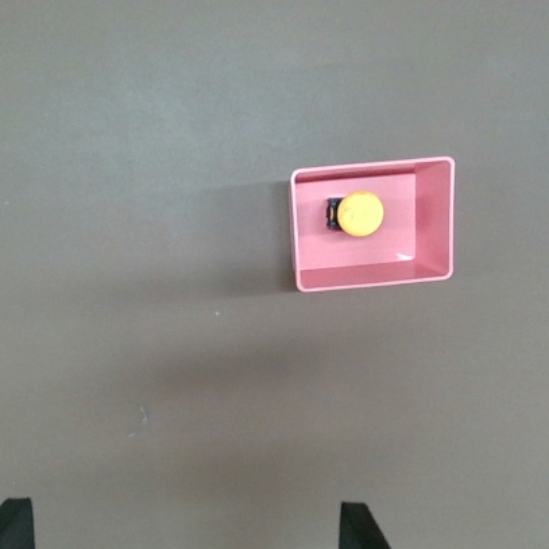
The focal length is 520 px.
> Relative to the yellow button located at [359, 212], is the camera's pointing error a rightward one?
no
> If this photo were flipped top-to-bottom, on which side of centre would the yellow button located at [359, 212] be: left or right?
right
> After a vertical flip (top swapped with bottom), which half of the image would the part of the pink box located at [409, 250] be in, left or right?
right
